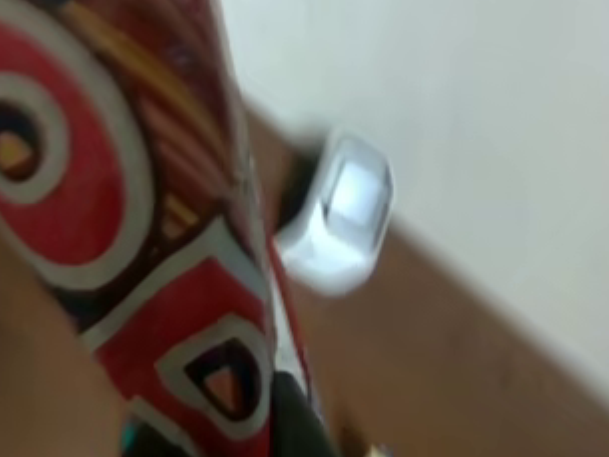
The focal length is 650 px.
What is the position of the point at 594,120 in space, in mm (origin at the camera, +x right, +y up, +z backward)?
(264, 101, -628)

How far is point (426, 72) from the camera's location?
622mm

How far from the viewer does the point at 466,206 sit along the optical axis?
0.75m

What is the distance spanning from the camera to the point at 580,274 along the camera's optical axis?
801 millimetres

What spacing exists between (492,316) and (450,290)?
0.08m

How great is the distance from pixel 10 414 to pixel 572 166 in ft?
1.83

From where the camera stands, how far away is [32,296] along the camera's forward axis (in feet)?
1.51

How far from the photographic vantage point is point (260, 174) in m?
0.66

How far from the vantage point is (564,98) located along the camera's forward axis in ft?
2.02

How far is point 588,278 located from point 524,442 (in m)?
0.21

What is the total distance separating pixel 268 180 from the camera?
2.192 ft

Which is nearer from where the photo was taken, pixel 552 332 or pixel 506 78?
pixel 506 78

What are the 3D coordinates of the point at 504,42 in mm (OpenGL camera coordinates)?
(173, 164, -582)

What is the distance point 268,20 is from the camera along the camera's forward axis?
24.00 inches

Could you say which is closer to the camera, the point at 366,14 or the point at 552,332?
the point at 366,14

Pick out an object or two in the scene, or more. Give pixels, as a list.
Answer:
- packet (38, 120)

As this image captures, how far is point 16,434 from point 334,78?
42.7 centimetres

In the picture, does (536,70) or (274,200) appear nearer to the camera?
(536,70)
